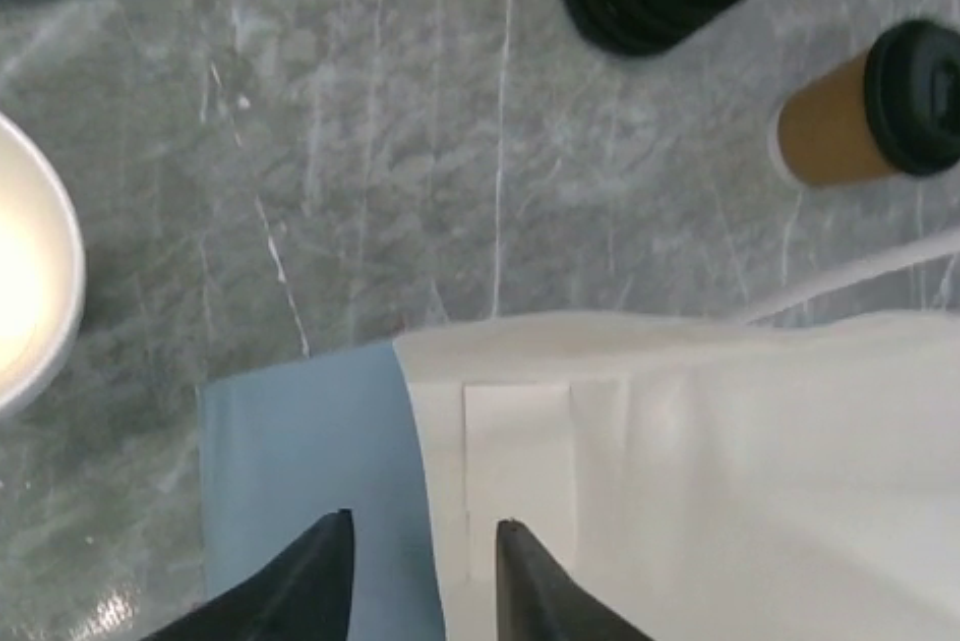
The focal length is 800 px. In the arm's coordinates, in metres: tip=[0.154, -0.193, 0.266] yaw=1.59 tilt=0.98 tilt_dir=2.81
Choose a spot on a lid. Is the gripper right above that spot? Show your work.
Lid: at (926, 76)
Going straight down, the gripper lands at: (204, 478)
Gap right in the image ≈ 0.359 m
Gap up in the image ≈ 0.222 m
Image right, in the arm's axes = (cos(yaw), sin(yaw)) = (cos(1.59), sin(1.59)) = (-0.019, 1.000)
Image up, in the arm's axes = (-sin(yaw), cos(yaw)) = (-1.000, -0.019)
Move = gap right · image right + gap up · image up = 0.359 · (-0.019, 1.000) + 0.222 · (-1.000, -0.019) = (-0.229, 0.355) m
Target = tip + move = (0.154, -0.193) + (-0.229, 0.355) = (-0.075, 0.162) m
Distance to move = √((-0.229)² + 0.355²) = 0.422 m
Lined up (within 0.02 m)? 0.422 ≥ 0.02, so no
